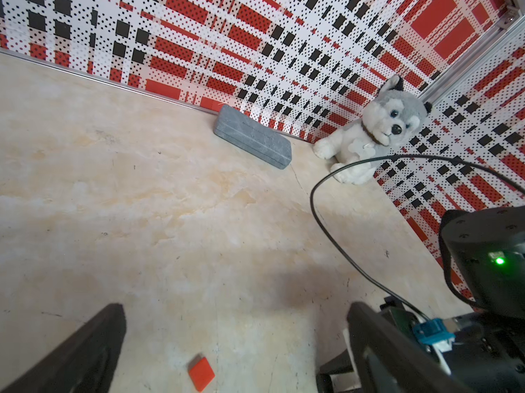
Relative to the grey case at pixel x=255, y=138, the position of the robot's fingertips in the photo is lower.
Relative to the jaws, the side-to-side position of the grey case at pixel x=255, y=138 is 3.9 centimetres to the right.
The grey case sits 43.9 centimetres from the camera.
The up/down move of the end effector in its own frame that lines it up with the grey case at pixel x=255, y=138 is 4.0 centimetres down.
